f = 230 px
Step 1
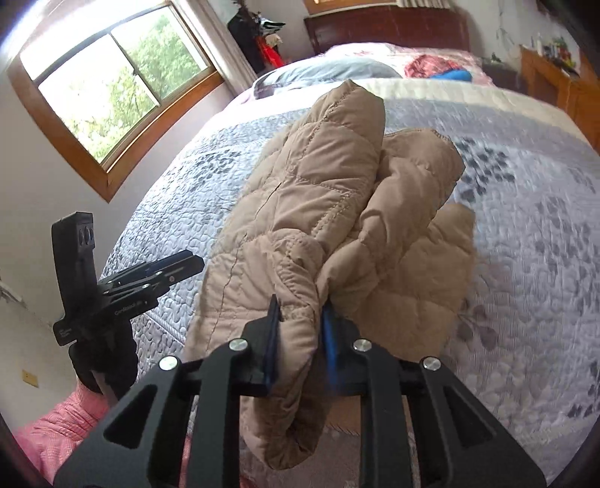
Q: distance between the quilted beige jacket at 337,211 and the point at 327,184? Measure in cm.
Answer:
about 2.1 cm
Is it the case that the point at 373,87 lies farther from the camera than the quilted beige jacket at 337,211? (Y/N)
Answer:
Y
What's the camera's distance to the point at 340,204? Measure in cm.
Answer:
about 12.8 cm
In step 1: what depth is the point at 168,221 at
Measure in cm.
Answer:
about 52.4 cm
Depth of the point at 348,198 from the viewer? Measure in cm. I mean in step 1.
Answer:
about 13.0 cm
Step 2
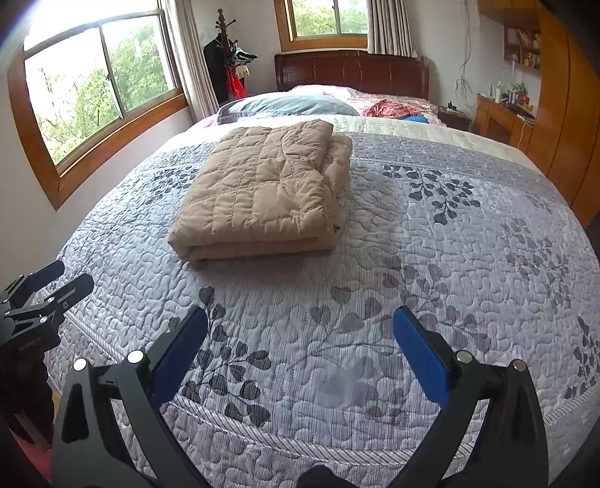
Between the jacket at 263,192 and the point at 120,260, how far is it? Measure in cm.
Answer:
about 31.0 cm
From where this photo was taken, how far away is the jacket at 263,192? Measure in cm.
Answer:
about 26.7 cm
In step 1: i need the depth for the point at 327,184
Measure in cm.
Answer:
about 13.5 cm
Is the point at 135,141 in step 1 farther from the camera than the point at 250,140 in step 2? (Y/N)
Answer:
Y
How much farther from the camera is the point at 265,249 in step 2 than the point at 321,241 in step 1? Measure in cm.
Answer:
16.3 cm
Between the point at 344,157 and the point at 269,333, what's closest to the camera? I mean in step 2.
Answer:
the point at 269,333
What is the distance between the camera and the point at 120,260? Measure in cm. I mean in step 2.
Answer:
about 33.2 cm
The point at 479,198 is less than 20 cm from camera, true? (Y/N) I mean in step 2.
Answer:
N
